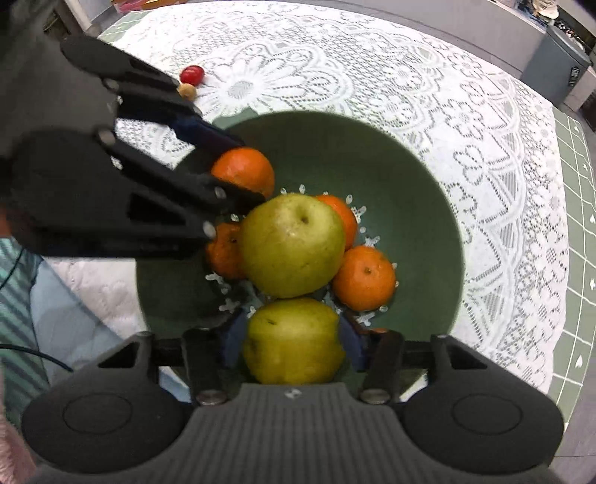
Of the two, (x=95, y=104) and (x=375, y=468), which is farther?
(x=95, y=104)

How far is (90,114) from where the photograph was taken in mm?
81

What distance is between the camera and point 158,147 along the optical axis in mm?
284

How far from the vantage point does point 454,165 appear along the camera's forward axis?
0.249 meters

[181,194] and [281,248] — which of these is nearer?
[181,194]

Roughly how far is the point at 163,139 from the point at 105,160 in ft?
0.798

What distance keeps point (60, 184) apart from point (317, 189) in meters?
0.199

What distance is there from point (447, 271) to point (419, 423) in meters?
0.129

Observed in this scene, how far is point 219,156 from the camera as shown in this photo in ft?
0.592

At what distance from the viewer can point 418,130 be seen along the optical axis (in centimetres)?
26.4

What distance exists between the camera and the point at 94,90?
0.086m

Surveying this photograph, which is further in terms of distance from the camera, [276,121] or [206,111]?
[206,111]

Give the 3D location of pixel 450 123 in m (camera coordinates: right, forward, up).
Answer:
(0.184, 0.265, 0.149)

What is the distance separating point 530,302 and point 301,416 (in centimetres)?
28.3

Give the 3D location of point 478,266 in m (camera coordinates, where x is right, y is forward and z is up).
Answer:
(0.171, 0.218, -0.014)

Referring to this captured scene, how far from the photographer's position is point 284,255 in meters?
0.152

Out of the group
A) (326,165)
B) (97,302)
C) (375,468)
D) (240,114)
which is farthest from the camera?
(97,302)

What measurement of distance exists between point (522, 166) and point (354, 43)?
11.29 inches

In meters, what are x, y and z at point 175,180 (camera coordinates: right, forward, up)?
(-0.050, 0.108, 0.030)

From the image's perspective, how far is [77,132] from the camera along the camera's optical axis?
0.075 m

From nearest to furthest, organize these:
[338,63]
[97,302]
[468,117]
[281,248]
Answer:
[281,248]
[97,302]
[468,117]
[338,63]

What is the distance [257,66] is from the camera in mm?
311

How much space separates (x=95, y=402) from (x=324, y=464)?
5.1cm
